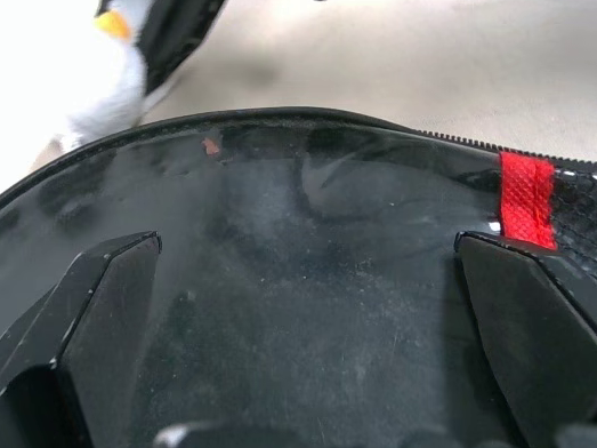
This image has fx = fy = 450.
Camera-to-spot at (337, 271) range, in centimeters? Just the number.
11
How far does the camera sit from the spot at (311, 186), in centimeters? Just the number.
12
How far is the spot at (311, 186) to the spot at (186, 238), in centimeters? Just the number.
4
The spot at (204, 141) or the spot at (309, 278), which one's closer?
spot at (309, 278)
